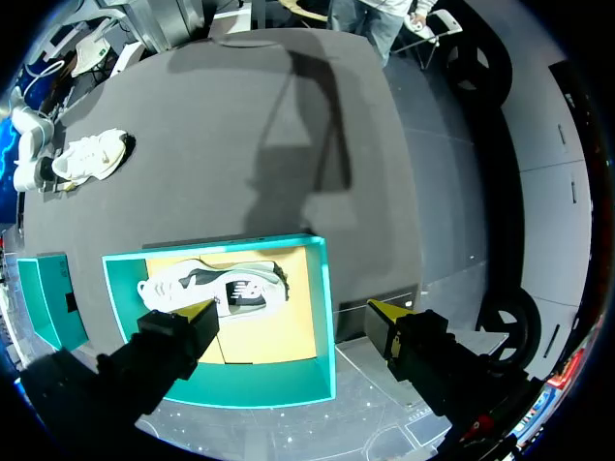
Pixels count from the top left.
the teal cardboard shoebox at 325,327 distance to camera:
28.9cm.
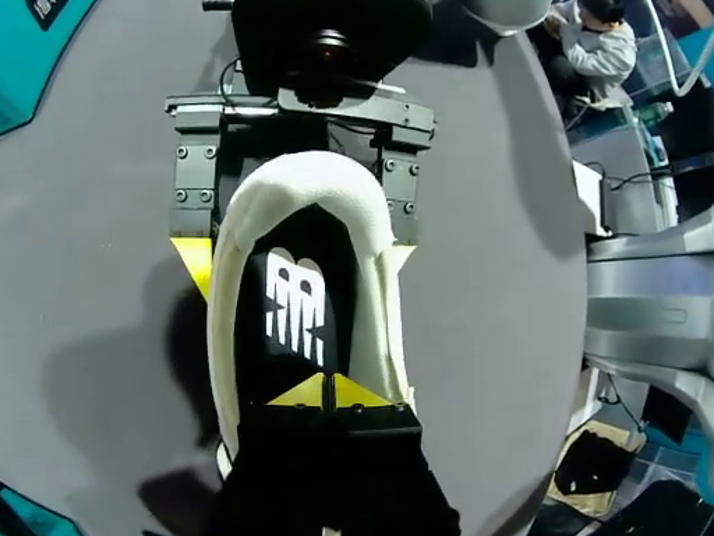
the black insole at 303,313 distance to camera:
13.9cm.
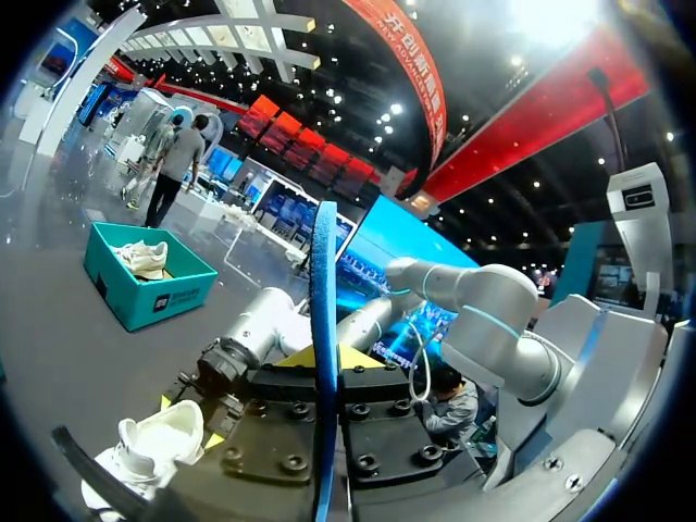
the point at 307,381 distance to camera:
7.7cm.
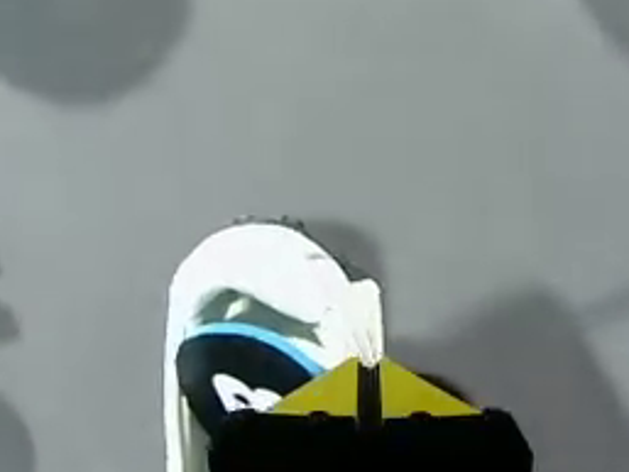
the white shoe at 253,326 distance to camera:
15.9cm.
